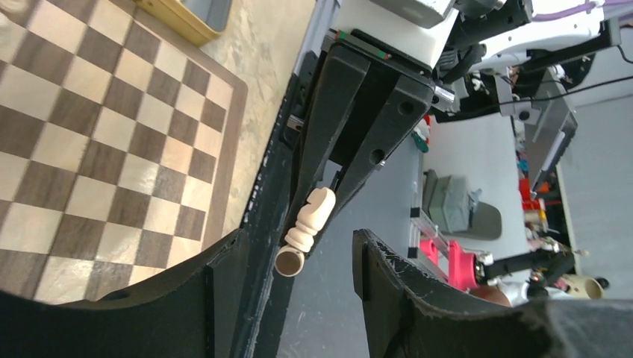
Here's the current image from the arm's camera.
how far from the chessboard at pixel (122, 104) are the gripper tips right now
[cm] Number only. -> 23
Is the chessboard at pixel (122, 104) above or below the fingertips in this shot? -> above
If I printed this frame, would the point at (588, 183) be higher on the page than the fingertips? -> yes
